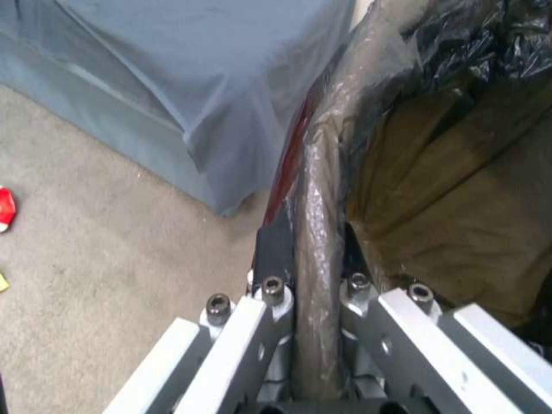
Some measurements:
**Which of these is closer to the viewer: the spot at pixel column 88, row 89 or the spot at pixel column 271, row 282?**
spot at pixel column 271, row 282

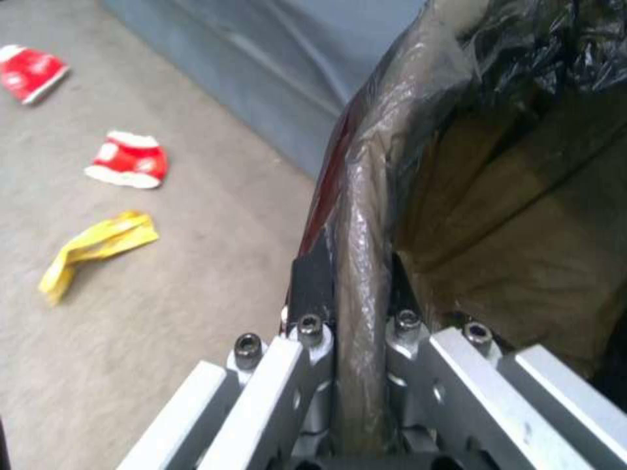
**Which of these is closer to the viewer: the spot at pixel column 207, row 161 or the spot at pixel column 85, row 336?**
spot at pixel column 85, row 336

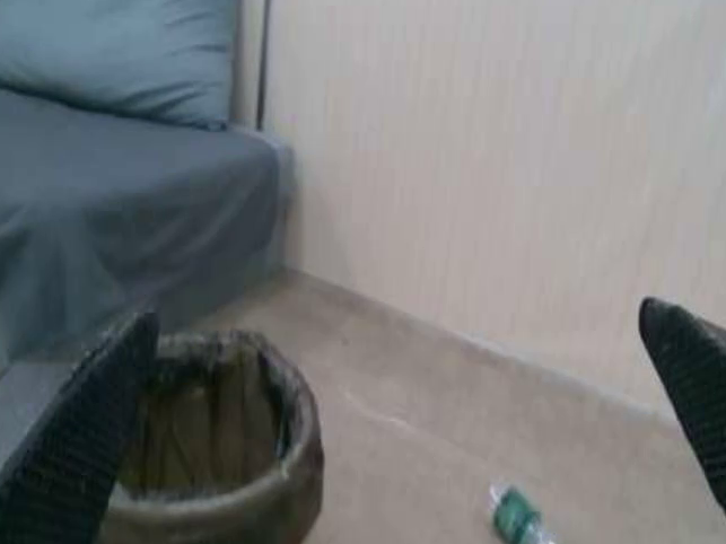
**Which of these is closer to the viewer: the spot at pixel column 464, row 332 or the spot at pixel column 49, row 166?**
spot at pixel column 49, row 166

